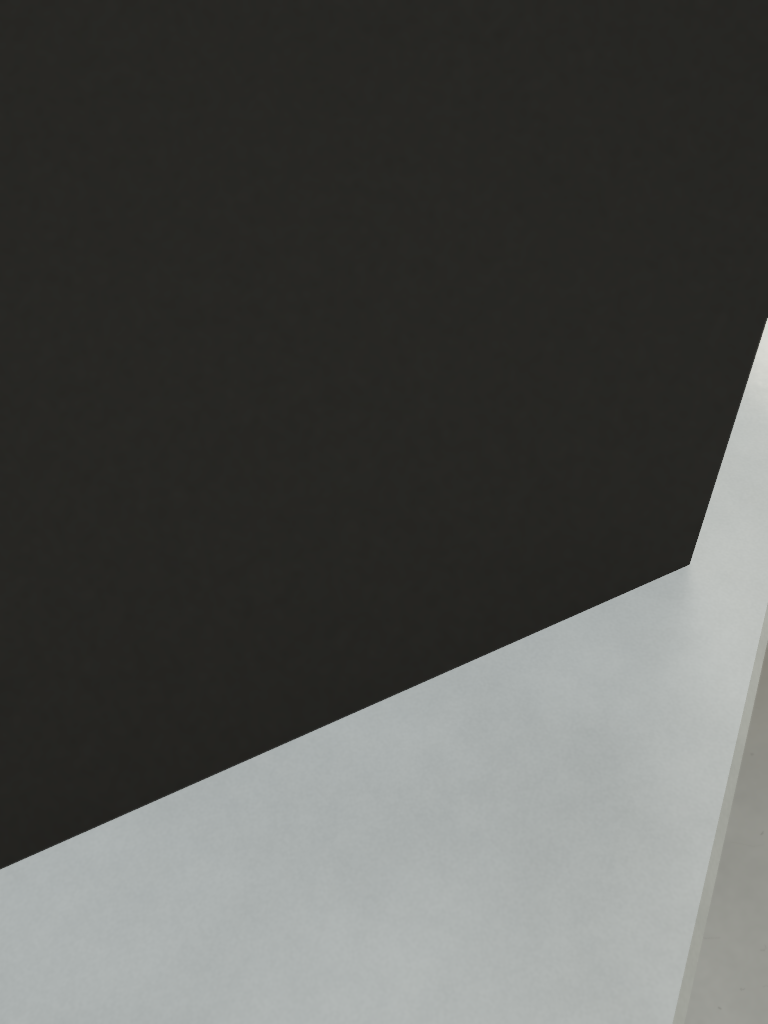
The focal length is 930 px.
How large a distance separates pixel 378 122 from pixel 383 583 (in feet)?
0.276

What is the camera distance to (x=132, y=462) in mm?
129

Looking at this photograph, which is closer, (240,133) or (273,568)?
(240,133)

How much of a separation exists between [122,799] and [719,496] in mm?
164

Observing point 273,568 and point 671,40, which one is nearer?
point 671,40

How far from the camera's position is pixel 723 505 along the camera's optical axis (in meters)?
0.241

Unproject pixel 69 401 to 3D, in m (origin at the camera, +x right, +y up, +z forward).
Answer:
(-0.040, 0.014, 0.118)

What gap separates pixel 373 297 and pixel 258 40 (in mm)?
38

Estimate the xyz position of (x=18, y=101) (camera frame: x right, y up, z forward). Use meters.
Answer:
(-0.037, 0.042, 0.095)

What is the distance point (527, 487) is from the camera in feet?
0.576

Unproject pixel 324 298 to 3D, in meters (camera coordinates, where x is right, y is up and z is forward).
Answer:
(-0.008, 0.029, 0.127)

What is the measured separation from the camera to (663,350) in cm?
17.0

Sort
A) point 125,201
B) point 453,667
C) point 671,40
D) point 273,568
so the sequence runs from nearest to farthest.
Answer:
point 125,201
point 671,40
point 273,568
point 453,667

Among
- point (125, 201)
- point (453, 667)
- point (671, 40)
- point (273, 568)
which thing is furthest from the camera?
point (453, 667)

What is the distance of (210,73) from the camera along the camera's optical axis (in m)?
0.102

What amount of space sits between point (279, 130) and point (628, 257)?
0.217 ft

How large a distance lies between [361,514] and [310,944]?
0.074 metres

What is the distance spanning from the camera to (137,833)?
0.175 meters

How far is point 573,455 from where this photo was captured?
0.578 ft

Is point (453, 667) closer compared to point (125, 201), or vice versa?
point (125, 201)

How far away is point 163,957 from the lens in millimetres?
159

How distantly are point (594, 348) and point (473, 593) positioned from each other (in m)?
0.056

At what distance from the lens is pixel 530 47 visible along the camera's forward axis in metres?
0.119
